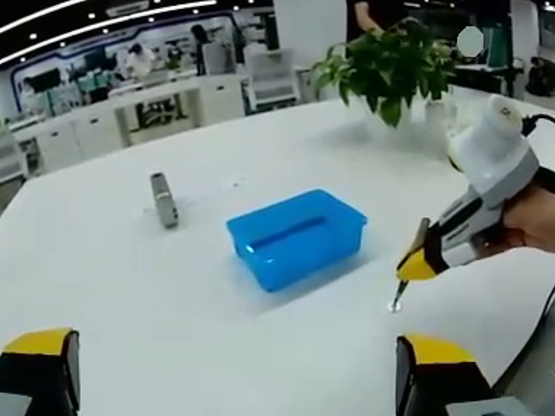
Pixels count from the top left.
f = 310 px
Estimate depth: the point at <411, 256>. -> 29.7 cm
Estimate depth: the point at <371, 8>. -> 134.0 cm
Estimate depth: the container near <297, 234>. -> 48.3 cm
